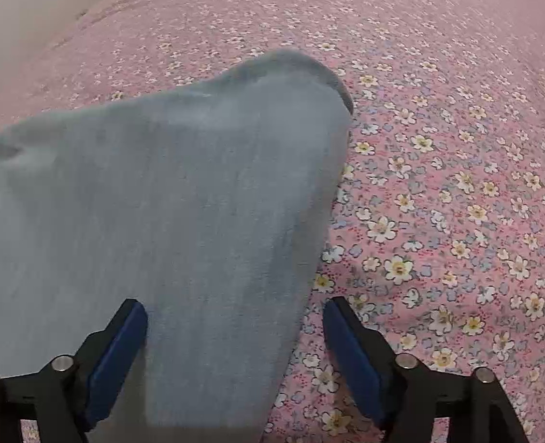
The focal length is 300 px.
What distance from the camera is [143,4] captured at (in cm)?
29.8

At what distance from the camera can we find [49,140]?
0.586ft

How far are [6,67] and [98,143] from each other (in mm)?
1519

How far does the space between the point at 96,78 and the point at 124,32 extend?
0.10 metres

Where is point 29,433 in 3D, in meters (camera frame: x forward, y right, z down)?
(0.092, -0.134, 0.126)

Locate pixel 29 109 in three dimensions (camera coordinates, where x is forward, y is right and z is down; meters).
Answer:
(0.226, -0.262, -0.129)

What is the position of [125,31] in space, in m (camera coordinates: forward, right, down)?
(0.256, -0.159, -0.221)

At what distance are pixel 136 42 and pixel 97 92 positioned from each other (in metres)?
0.08

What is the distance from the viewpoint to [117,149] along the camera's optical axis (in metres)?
0.16

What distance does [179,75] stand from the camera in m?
0.18

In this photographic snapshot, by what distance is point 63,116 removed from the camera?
0.18 meters

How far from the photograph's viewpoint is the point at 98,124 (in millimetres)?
169

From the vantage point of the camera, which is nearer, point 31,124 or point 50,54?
point 31,124

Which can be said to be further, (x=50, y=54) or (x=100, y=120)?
(x=50, y=54)

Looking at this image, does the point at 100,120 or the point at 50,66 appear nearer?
the point at 100,120

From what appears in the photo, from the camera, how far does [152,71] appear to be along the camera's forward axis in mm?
193

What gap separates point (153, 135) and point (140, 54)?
0.409 feet

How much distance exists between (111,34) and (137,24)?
39 millimetres

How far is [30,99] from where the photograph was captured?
240mm

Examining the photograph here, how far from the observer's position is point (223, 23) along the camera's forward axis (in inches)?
8.45

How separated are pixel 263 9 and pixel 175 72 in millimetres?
110
